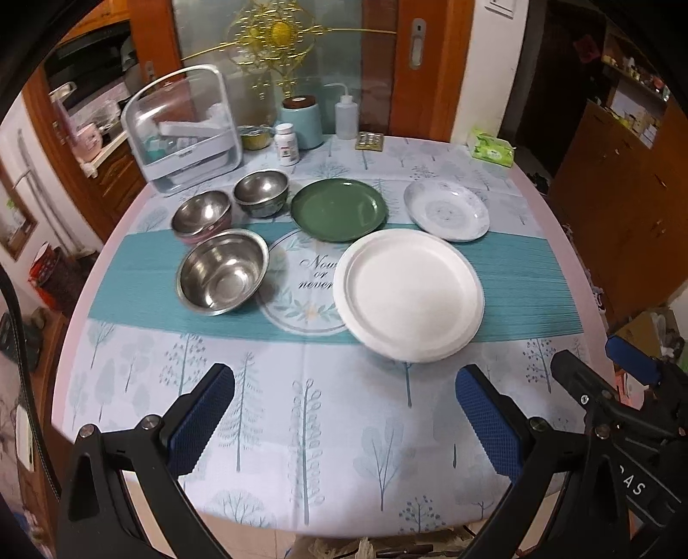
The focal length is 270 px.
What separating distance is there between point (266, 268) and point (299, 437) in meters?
0.223

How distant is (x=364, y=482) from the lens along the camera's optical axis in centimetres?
25.0

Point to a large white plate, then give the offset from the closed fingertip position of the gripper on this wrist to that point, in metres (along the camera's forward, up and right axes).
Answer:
(409,295), offset (0.251, 0.030, 0.098)

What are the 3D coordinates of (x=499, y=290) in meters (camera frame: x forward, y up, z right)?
(0.386, 0.002, 0.260)

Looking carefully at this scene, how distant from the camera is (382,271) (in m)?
0.405

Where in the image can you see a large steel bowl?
[222, 272]

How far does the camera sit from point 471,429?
277 mm

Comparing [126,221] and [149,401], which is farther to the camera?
[126,221]

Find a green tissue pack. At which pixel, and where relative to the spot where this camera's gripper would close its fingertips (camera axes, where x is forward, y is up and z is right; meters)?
[492, 148], offset (0.456, 0.443, 0.430)

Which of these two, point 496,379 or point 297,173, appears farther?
point 297,173

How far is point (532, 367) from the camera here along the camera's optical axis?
314 millimetres

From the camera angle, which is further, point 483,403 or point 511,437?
point 483,403

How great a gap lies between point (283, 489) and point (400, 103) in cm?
87.2

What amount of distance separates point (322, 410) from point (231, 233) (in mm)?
294

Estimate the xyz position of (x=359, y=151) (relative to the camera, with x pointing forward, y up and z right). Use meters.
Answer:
(0.604, 0.357, 0.043)

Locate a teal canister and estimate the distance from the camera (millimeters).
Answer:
(301, 123), 538 millimeters

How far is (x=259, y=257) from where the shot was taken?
14.88 inches

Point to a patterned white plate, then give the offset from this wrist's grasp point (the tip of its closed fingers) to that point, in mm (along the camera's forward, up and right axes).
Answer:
(447, 210), offset (348, 197, 209)

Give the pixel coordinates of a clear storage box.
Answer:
(183, 129)

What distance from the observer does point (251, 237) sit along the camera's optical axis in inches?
14.91

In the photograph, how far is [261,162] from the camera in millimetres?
584

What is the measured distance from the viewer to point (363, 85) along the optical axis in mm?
573

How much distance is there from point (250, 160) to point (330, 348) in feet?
1.756
